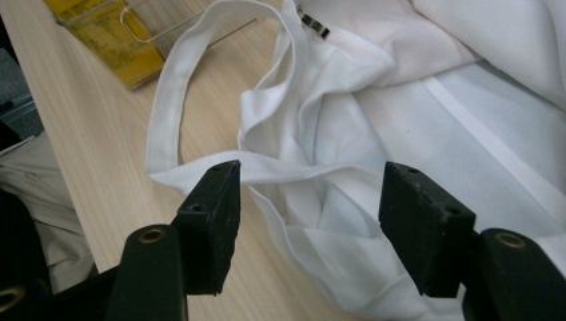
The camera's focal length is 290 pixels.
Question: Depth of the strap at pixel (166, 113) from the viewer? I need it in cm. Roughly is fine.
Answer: 24

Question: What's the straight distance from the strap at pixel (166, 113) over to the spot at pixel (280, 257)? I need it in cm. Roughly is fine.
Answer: 15

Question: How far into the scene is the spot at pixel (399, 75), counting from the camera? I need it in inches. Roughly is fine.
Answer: 9

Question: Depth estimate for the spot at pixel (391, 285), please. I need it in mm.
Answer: 137

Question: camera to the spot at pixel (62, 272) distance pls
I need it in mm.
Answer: 292

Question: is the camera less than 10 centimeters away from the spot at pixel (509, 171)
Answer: nope

